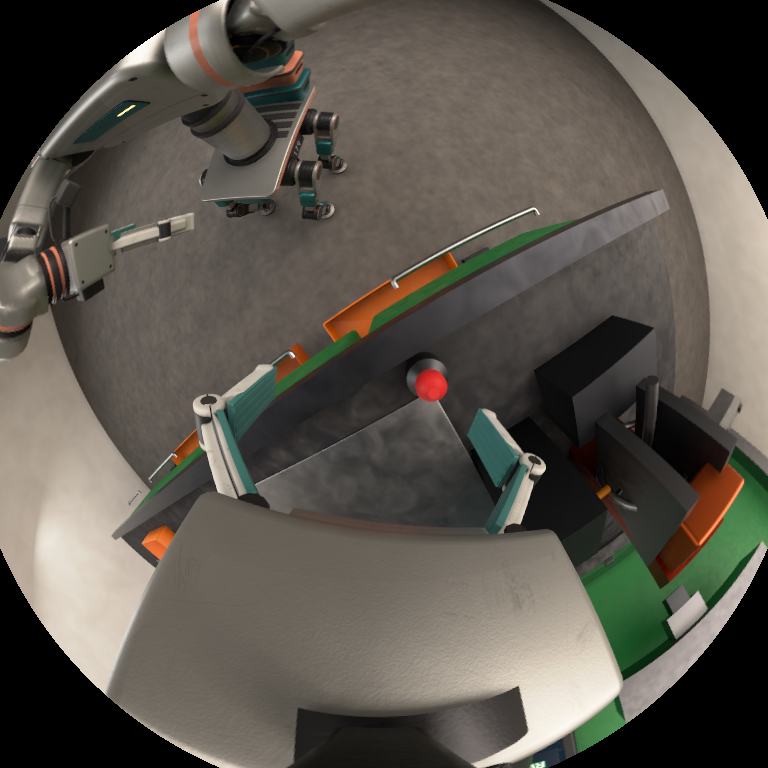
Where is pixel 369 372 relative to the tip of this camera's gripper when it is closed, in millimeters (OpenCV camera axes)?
(-16, -29, 177)

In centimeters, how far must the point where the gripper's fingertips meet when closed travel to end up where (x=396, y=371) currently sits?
24.3

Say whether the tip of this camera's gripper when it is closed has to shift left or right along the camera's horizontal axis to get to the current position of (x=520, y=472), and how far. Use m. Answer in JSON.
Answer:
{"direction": "right", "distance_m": 0.073}

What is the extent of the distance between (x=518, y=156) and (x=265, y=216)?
142.8cm

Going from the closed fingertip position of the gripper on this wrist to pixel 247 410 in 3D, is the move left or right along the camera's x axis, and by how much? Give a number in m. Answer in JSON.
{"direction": "left", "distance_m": 0.070}

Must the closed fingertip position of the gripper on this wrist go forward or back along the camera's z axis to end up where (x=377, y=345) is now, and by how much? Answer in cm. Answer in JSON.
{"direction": "forward", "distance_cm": 16.2}

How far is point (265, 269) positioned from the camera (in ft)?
3.662

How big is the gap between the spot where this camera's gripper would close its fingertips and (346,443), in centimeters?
30.6

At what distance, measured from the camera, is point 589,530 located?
22.2cm

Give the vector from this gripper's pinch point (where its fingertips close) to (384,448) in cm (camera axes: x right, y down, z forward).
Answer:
(0.5, 10.5, 28.0)

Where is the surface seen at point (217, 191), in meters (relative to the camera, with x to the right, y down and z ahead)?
(-0.530, -0.613, 0.508)

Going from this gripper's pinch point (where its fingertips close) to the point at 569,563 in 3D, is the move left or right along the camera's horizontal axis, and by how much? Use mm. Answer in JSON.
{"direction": "right", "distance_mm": 53}

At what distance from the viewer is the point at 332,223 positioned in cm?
103.9

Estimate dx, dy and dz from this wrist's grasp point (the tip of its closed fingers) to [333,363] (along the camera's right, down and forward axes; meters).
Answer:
(-0.066, -0.042, 0.172)

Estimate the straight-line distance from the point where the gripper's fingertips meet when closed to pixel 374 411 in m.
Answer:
0.270

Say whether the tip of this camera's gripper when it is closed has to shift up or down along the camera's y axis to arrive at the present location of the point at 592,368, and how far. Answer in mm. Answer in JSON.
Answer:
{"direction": "up", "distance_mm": 38}

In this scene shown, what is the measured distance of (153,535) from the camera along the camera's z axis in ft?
2.099

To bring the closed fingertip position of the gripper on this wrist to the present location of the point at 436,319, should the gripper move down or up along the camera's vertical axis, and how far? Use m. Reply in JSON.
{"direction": "up", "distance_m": 0.099}

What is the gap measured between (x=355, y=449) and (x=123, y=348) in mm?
2244

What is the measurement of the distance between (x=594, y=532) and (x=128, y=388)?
2.772 metres
